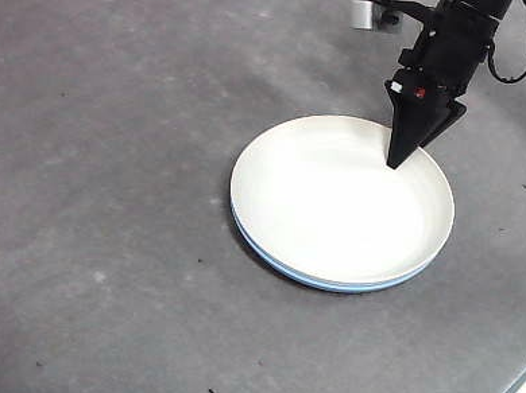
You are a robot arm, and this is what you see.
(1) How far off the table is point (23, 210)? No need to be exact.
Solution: Approx. 0 cm
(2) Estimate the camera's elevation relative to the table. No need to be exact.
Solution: Approx. 43 cm
